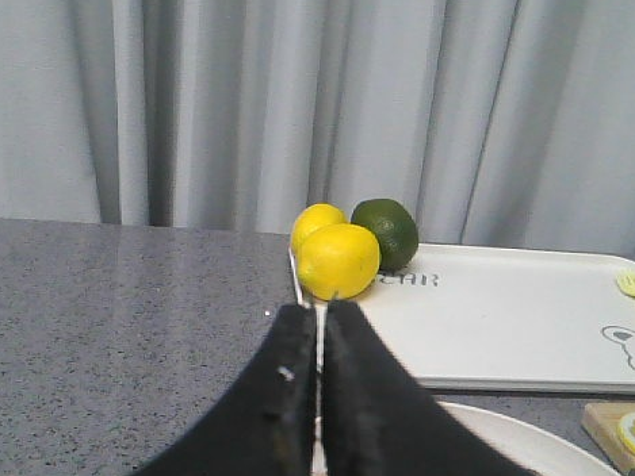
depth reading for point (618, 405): 43.6 centimetres
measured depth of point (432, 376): 45.4 centimetres
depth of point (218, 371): 46.4 centimetres
